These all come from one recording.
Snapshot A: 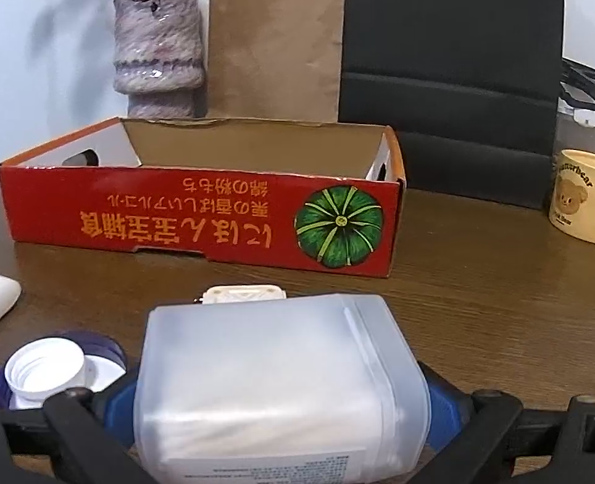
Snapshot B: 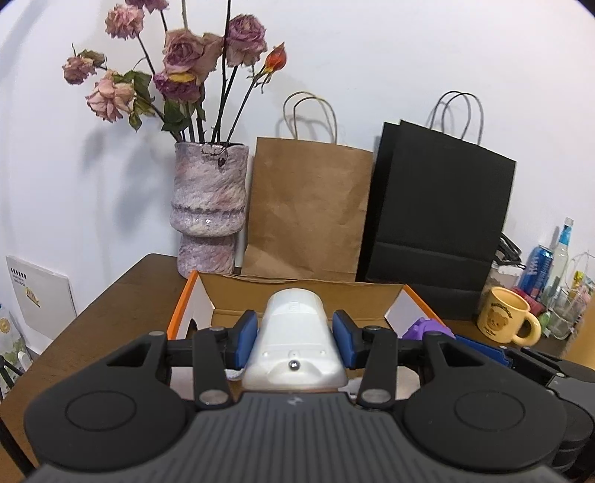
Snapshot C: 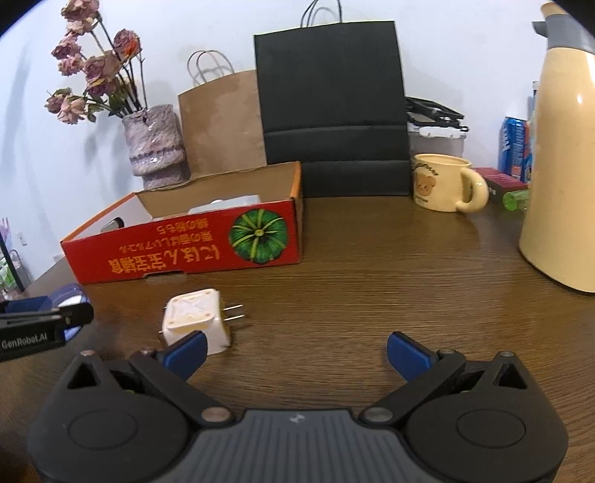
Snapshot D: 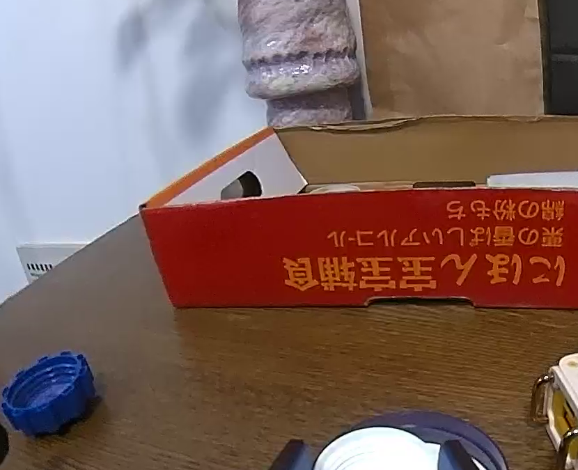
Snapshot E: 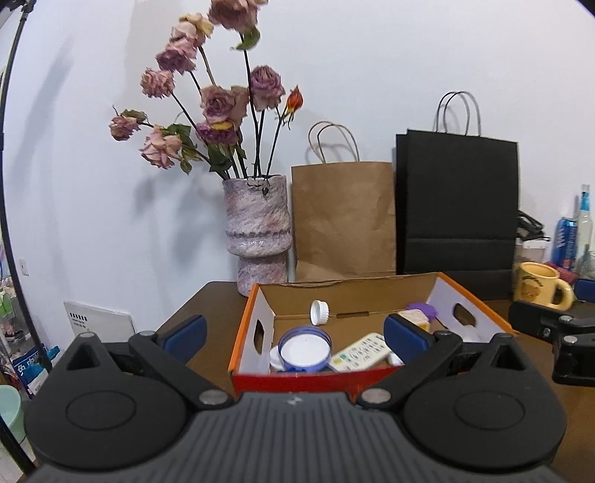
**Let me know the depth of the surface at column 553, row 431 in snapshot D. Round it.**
16 centimetres

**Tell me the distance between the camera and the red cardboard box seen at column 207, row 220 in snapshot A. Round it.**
32 centimetres

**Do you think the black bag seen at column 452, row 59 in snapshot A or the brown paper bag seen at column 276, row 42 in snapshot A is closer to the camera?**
The black bag

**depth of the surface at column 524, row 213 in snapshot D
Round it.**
23 centimetres

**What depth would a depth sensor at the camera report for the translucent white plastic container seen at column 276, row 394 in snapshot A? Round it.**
10 centimetres

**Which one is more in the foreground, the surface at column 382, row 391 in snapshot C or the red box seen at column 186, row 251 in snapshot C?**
The surface at column 382, row 391 in snapshot C

